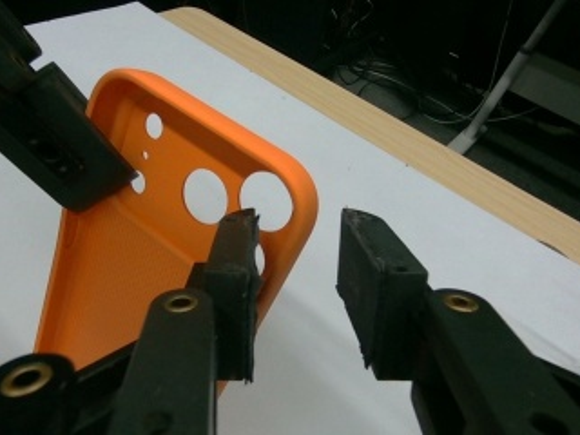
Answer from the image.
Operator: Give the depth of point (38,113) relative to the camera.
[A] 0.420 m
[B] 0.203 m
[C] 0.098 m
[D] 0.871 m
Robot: C
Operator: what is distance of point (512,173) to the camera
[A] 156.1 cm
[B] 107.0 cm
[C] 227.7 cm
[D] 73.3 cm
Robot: A
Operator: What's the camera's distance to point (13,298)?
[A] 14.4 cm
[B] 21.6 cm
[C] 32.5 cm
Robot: B
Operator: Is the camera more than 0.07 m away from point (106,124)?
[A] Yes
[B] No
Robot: A
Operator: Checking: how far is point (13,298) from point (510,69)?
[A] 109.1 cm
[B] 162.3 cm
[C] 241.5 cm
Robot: B
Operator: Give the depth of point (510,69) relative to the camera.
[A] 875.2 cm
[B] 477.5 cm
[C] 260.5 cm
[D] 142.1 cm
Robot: D
